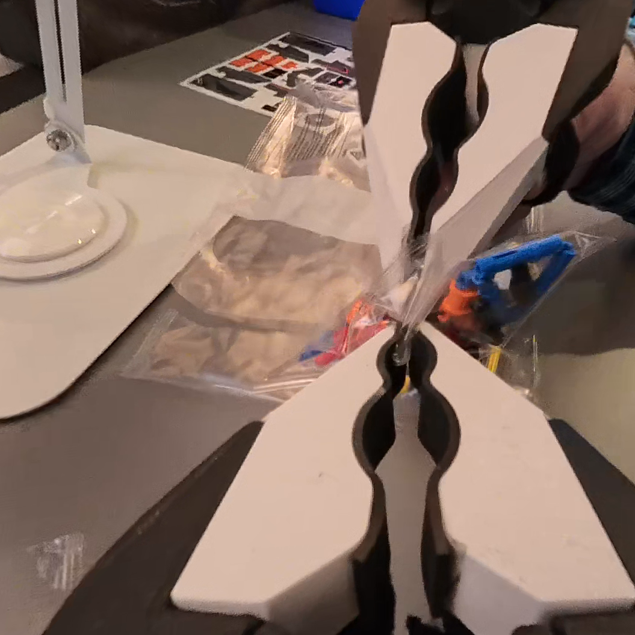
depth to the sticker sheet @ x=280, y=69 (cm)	49.8
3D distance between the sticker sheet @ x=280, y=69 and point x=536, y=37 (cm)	38.3
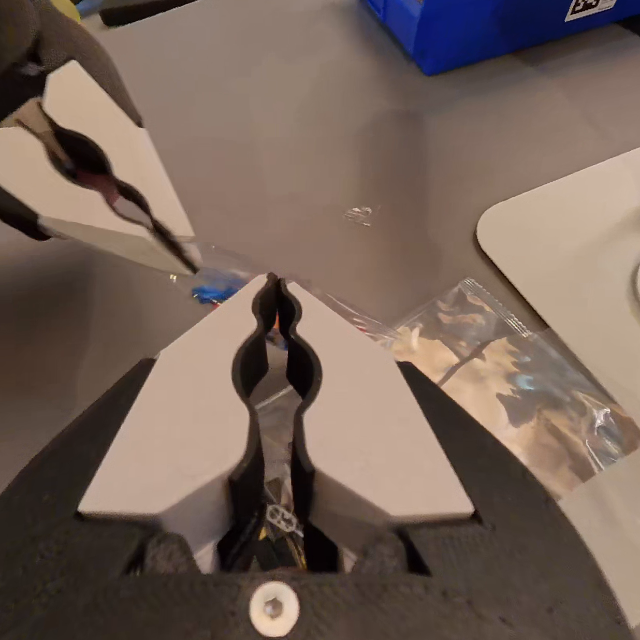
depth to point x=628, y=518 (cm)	17.6
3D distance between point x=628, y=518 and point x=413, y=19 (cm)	34.8
